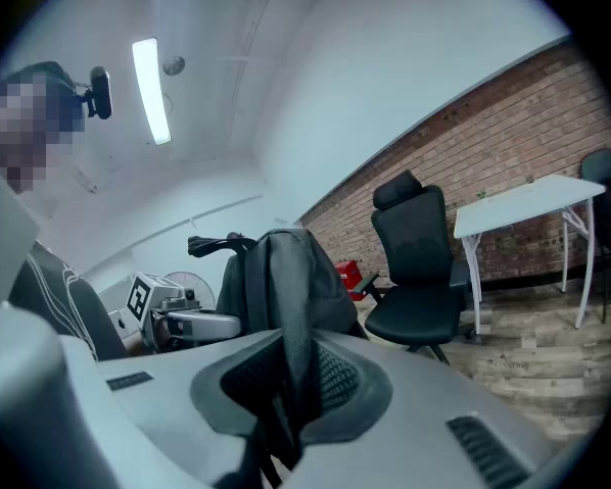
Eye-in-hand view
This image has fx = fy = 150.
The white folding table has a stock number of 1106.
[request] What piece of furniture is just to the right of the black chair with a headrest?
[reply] A white table with folding legs is to its right.
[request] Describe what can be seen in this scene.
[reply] This is a wide, fisheye view of an indoor room with a pale ceiling, a long bright light and wood-look flooring. A dark grey bag or piece of fabric is in the middle, with a black wheeled chair and a white folding table to its right. A person with a blurred face is partly visible at the upper left.
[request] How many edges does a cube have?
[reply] 12 edges
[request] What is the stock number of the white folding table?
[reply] 1106
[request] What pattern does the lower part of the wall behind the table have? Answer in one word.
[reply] Brick
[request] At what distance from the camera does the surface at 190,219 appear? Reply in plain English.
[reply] Around 1.9 m.
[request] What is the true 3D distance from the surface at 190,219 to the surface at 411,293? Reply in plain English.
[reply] 2.7 m or so.
